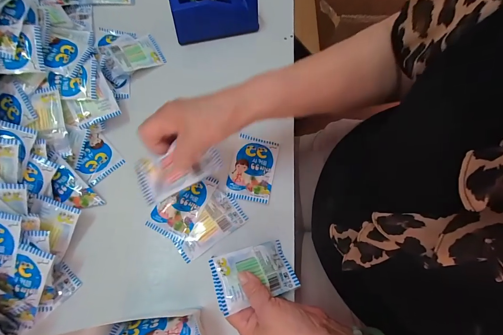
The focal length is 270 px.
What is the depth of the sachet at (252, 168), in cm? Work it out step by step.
Edge pixels: (258, 138), (245, 200)
True span ~ 9.6 cm
Span in pixels = sqrt((258 - 245)**2 + (200 - 138)**2) = 63 px
Distance = focal length * true span / span in pixels = 270 * 9.6 / 63 = 41.1 cm
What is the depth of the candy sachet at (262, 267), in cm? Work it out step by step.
Edge pixels: (215, 292), (289, 263)
True span ~ 9.8 cm
Span in pixels = sqrt((289 - 215)**2 + (292 - 263)**2) = 79 px
Distance = focal length * true span / span in pixels = 270 * 9.8 / 79 = 33.5 cm
